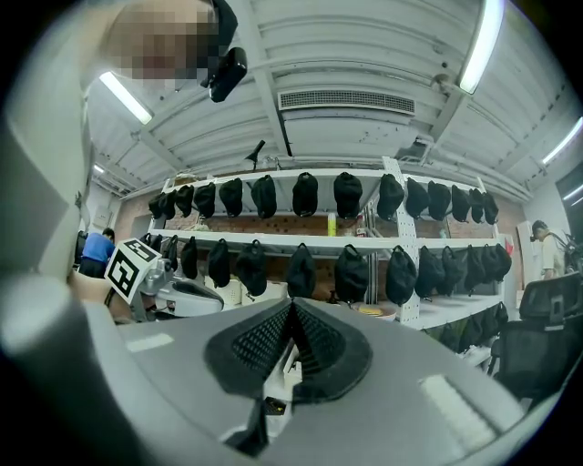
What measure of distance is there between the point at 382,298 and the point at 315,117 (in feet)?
5.83

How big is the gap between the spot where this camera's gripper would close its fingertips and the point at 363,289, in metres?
0.54

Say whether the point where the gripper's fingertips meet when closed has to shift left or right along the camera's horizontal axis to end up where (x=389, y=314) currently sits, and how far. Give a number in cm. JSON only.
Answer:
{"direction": "right", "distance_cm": 45.2}

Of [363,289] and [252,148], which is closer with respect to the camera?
[363,289]

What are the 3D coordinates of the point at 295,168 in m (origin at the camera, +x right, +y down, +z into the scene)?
(0.022, -0.801, 1.668)

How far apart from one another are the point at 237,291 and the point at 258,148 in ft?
3.95

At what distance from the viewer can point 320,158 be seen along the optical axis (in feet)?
4.89

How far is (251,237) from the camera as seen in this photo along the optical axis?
723mm

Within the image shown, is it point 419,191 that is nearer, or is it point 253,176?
point 419,191

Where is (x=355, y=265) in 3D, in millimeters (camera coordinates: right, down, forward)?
(252, 138, 525)

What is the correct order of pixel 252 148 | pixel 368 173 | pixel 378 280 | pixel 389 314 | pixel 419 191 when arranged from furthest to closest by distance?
pixel 252 148, pixel 378 280, pixel 368 173, pixel 419 191, pixel 389 314

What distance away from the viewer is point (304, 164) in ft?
5.21

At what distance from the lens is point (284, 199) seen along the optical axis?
3.769 feet

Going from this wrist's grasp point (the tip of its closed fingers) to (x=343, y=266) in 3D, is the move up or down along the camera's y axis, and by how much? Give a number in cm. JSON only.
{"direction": "down", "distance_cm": 8.8}

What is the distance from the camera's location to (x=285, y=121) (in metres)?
1.12

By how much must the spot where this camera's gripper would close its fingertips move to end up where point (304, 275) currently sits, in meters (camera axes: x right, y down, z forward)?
(0.053, 0.136, 0.468)

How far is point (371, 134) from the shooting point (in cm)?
110.3

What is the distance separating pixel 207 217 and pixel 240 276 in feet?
1.72

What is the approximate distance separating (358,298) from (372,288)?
700 mm

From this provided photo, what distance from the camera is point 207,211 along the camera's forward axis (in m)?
0.84

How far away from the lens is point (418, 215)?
0.61 metres

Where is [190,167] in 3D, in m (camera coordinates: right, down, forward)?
(-2.004, -1.256, 2.169)

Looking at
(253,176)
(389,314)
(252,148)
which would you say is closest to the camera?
(389,314)

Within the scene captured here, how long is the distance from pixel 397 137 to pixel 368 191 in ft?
2.86

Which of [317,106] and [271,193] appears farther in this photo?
[317,106]

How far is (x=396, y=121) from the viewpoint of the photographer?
935 mm

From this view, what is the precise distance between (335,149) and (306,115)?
49.7 cm
